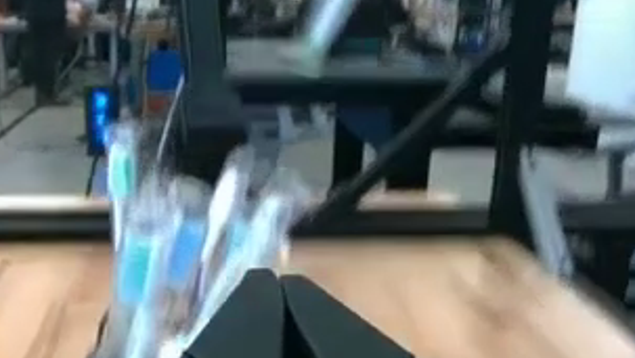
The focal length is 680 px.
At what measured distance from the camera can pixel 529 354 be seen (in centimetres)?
62.9

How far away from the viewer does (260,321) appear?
0.087 meters

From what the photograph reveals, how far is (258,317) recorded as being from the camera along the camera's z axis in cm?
8.8

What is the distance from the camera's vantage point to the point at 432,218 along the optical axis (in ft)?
3.035

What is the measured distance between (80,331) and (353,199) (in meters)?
0.401

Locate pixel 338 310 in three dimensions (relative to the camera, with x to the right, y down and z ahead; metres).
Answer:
(0.002, 0.018, 0.093)

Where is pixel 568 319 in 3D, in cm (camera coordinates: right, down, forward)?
(24.2, 13.8, 70.7)

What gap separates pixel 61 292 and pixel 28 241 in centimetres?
15.6

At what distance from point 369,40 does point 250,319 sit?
134.8 centimetres

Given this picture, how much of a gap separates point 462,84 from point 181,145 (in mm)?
366

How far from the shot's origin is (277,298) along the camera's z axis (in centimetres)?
9.6

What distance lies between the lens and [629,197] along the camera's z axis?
1072 mm

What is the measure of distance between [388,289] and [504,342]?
0.133 m

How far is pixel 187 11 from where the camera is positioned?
2.355 feet

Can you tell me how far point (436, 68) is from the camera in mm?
1312

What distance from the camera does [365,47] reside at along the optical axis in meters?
1.409

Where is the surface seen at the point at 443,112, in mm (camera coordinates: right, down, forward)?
(152, -83, 881)
